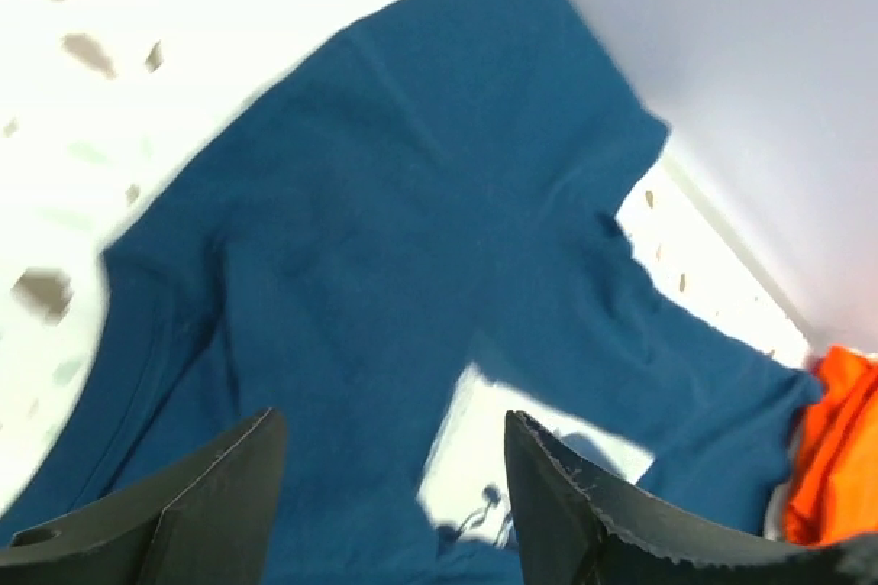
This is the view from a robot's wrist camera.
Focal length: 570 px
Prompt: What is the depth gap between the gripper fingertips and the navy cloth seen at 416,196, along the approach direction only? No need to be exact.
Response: 16 cm.

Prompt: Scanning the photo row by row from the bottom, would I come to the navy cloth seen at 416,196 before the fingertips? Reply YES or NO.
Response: NO.

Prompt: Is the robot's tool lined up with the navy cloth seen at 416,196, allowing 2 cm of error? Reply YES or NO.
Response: NO.

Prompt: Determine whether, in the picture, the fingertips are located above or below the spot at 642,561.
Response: Above.

